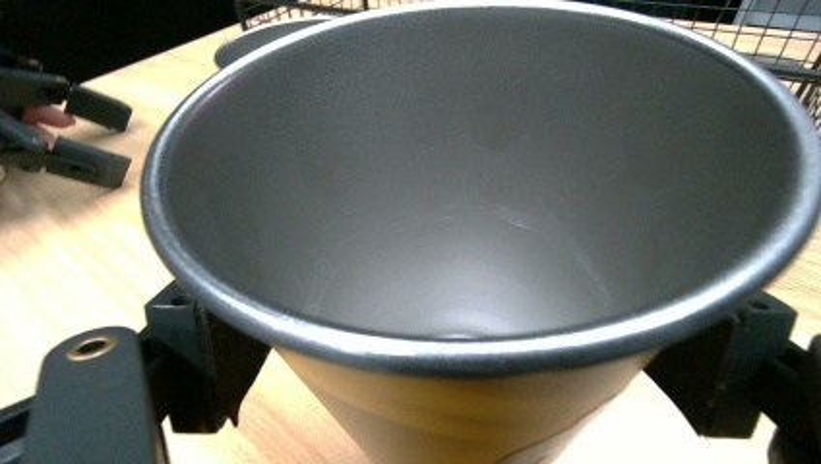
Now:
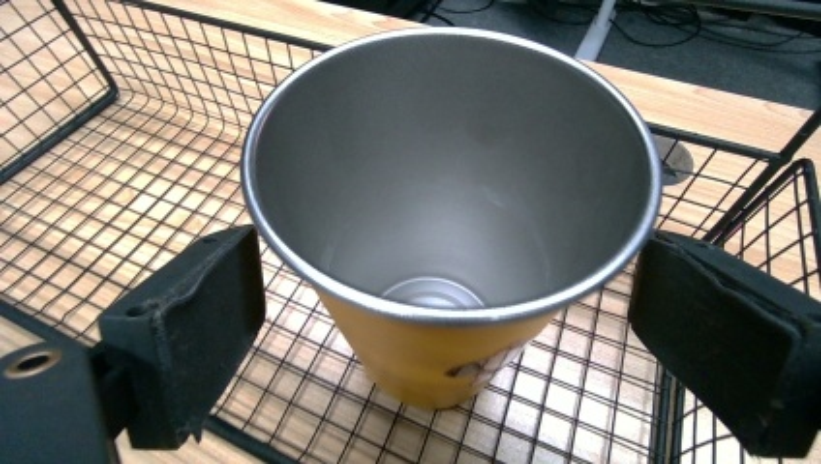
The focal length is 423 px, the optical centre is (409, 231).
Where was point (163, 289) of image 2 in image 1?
on the gripper
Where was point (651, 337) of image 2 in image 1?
on the gripper
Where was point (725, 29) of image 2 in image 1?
out of view
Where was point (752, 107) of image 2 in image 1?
out of view
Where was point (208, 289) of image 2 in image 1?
on the gripper
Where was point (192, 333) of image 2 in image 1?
on the gripper
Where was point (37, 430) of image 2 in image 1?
on the gripper
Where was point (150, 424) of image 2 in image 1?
on the gripper
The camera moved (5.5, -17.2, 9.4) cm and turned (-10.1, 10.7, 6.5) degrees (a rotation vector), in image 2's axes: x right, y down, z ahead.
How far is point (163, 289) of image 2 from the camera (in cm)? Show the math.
Match in image 1: it moves with the camera, so can't triangulate
Estimated depth ~ 6.2 cm
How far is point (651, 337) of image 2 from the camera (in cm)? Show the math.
Match in image 1: it moves with the camera, so can't triangulate
Estimated depth ~ 8.2 cm
